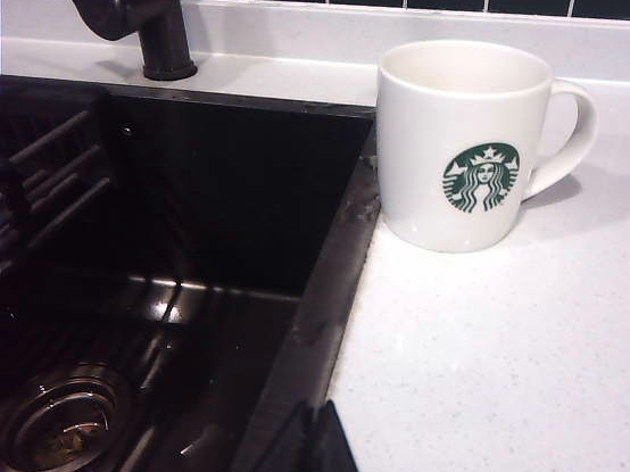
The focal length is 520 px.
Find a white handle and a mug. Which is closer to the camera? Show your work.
White handle: at (577, 147), depth ~ 29.9 cm
Mug: at (461, 102), depth ~ 22.7 cm
Depths: 22.7 < 29.9
Answer: mug
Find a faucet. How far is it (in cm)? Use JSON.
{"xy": [117, 6], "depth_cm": 40.6}
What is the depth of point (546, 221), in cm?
30.7
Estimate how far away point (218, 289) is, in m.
0.53
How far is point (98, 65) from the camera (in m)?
0.51
